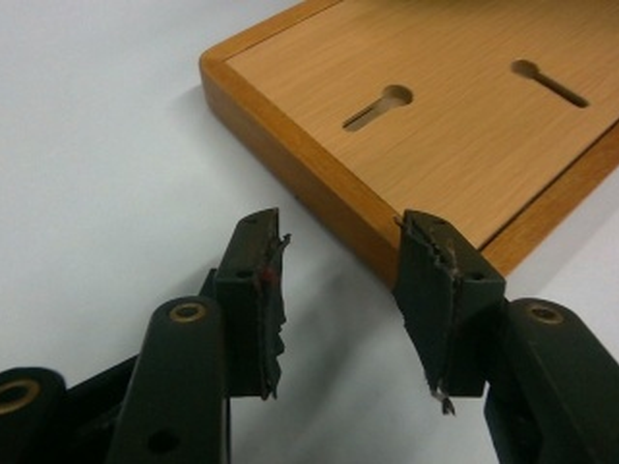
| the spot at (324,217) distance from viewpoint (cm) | 13.5 |
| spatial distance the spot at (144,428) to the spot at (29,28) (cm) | 20.4 |
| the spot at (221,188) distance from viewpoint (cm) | 14.5 |
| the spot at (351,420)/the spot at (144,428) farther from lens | spot at (351,420) |
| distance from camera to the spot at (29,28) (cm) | 18.0 |
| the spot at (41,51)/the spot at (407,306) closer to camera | spot at (407,306) |
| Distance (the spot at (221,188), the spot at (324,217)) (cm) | 3.8 |
